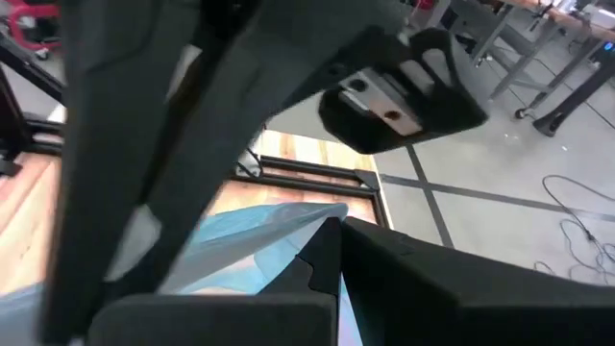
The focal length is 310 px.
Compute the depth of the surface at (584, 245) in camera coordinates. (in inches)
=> 87.0
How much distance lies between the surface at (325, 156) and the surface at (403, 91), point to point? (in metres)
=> 0.705
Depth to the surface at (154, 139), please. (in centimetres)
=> 5.5
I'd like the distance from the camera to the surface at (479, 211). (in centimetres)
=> 211.4
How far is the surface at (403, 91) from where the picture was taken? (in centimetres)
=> 11.5
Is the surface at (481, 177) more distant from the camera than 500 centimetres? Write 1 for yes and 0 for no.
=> 0
